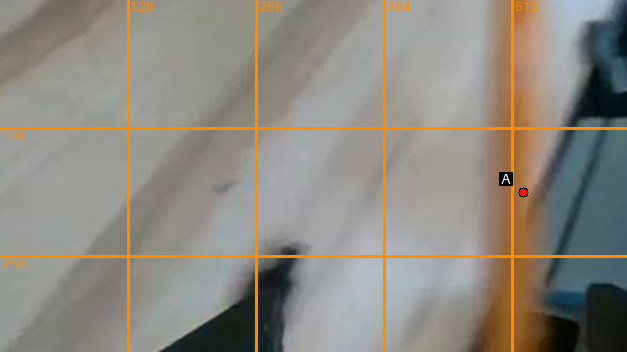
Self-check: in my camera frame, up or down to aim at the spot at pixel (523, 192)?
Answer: Move the hand up.
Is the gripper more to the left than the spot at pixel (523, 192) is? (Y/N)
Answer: Y
